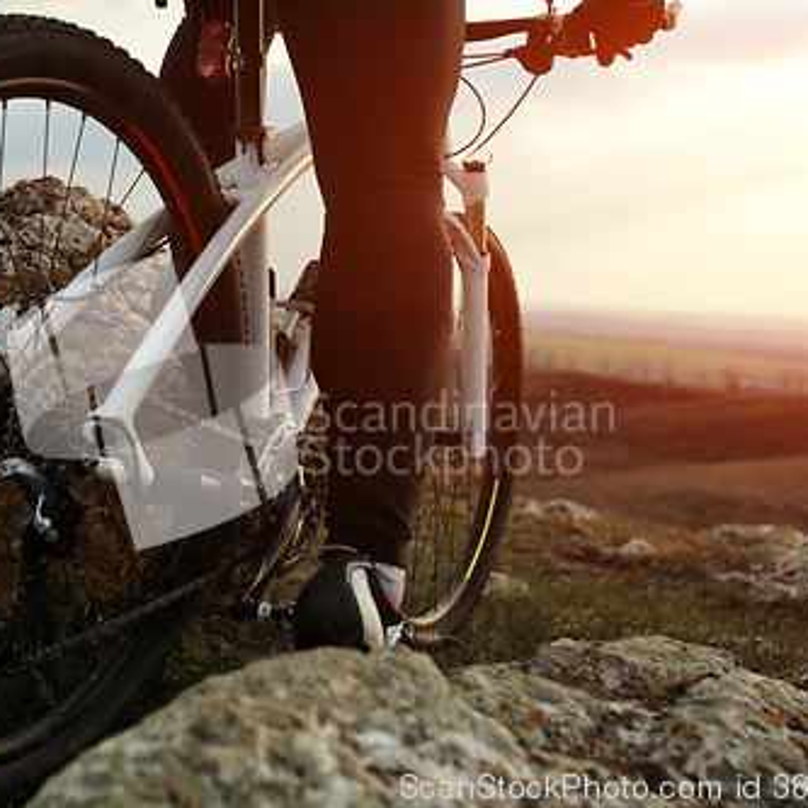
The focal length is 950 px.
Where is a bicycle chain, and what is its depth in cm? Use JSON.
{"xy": [137, 612], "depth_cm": 103.4}
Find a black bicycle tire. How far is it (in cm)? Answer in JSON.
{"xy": [498, 474], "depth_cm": 172.1}
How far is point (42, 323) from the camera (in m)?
1.041
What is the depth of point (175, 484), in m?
1.080
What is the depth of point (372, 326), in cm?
100.6
